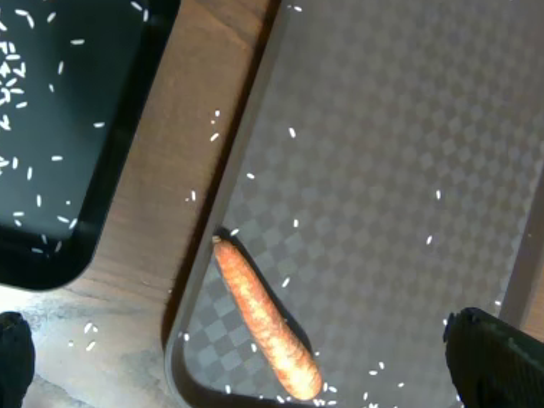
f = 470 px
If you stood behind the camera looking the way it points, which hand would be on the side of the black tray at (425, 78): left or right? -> right
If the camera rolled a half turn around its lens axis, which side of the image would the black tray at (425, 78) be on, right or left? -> left
